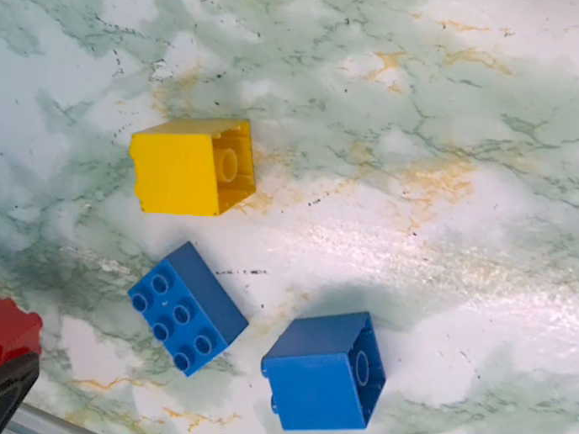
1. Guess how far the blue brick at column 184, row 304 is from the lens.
The blue brick at column 184, row 304 sits about 25 centimetres away.
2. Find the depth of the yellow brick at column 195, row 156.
About 22 centimetres from the camera.
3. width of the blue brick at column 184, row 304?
About 4 centimetres across.
